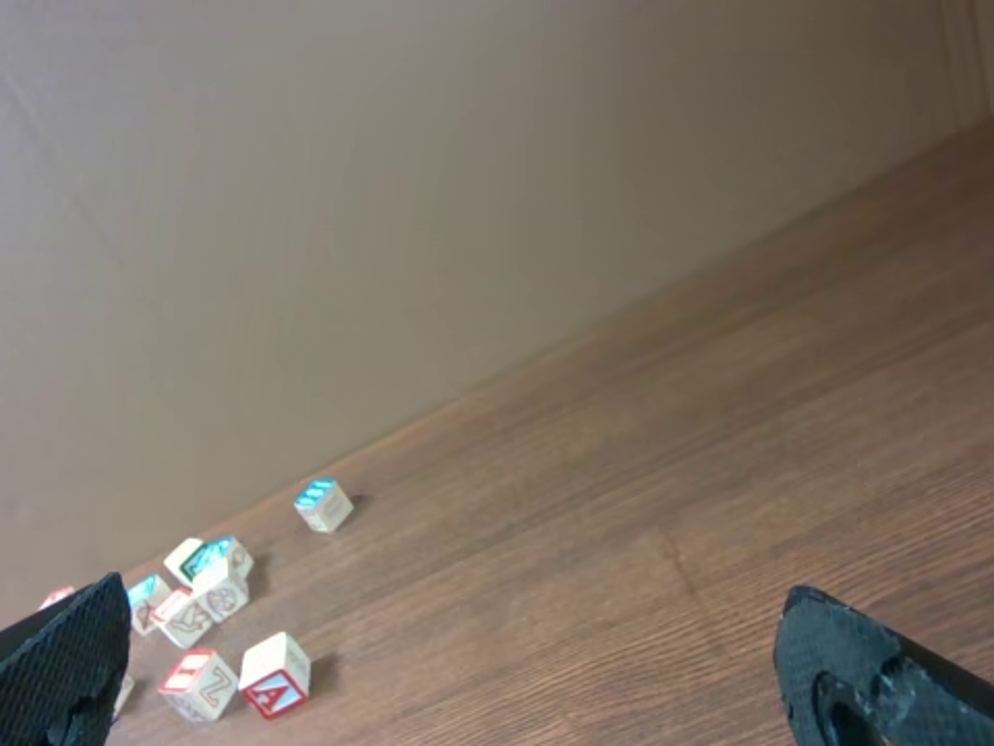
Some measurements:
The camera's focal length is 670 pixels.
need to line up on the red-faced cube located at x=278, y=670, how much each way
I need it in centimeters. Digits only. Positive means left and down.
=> (+10.0, +23.8)
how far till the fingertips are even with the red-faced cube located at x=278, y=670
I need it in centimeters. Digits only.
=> 20.0
